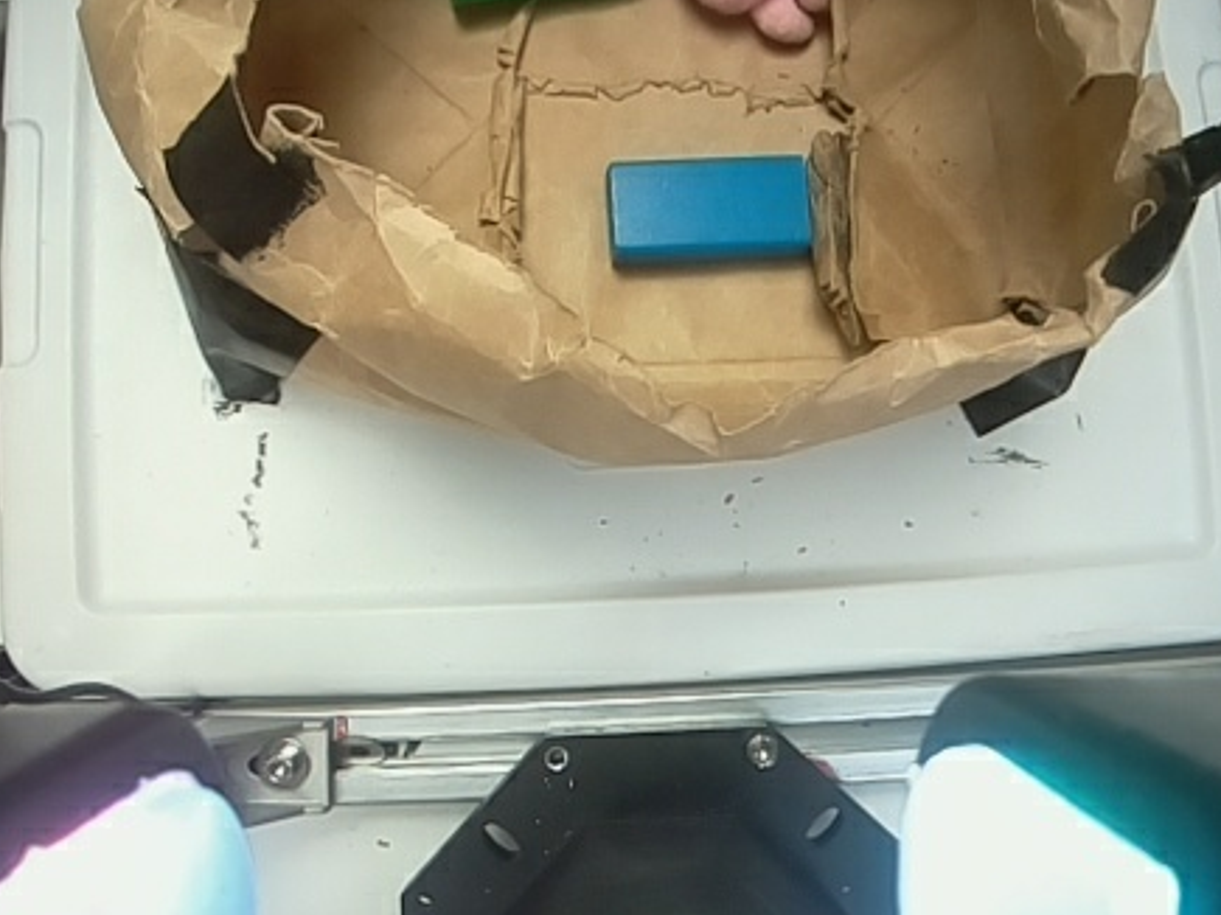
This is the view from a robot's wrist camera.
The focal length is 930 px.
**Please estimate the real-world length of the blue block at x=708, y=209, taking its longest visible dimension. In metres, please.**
0.062 metres.

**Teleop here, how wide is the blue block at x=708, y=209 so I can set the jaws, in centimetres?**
3.3 centimetres.

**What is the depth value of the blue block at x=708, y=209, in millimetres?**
285 millimetres.

